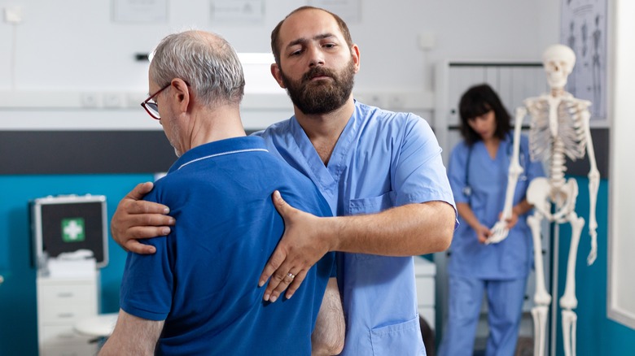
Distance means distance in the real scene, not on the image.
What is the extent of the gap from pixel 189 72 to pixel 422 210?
0.49 metres

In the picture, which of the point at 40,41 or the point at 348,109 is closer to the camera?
the point at 348,109

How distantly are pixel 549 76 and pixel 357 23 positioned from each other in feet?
4.71

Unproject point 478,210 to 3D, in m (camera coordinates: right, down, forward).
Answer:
(0.86, 0.18, 4.04)

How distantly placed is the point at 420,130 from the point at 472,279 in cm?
265

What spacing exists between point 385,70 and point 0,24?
2275 millimetres

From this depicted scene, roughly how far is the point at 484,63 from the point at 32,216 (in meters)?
2.72

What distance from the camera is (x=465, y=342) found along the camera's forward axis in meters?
4.10

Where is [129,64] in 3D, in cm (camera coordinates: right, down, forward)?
(-110, -67, 442)

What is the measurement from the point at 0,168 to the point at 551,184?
10.0ft

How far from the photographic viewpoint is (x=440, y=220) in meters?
1.38

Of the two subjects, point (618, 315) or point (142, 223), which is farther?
point (618, 315)

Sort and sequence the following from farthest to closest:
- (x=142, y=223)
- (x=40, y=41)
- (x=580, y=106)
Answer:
(x=40, y=41)
(x=580, y=106)
(x=142, y=223)

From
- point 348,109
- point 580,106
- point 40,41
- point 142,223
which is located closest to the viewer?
point 142,223

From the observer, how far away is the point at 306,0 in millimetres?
4574

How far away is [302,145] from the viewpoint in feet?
5.22

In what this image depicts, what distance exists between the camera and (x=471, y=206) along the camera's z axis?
407cm

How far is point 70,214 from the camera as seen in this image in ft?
13.7

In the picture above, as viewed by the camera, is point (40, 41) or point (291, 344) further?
point (40, 41)

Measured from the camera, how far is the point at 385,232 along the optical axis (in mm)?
1308

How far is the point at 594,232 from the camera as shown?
344 centimetres

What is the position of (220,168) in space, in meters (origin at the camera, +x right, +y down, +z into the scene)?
(-0.15, -0.01, 1.18)

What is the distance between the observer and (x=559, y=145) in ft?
11.5
